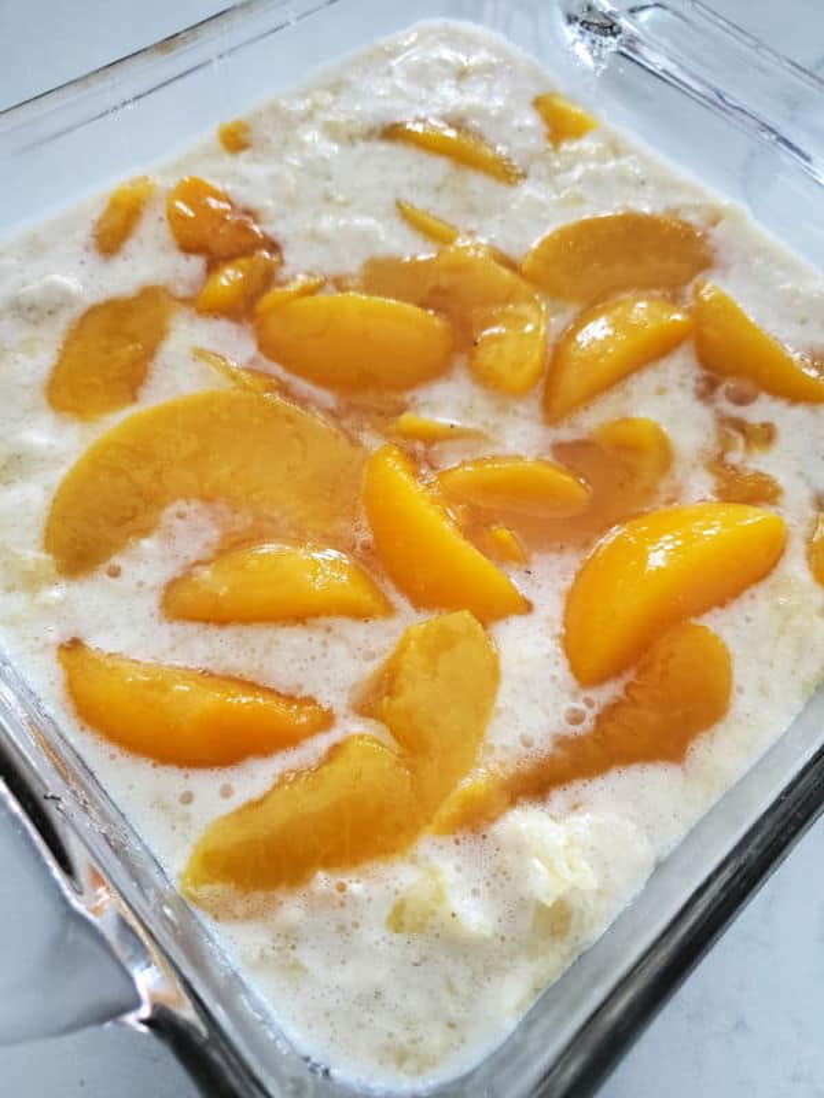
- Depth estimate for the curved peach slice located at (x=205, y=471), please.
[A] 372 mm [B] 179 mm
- A
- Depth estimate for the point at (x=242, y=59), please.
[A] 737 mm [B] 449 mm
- B
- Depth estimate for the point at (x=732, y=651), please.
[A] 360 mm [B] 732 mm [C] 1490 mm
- A
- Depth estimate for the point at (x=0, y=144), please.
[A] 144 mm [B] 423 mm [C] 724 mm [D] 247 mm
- B
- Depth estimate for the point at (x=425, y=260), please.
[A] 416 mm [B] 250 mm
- A
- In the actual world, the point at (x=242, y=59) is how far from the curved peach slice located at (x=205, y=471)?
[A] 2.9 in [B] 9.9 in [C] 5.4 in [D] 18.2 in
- C
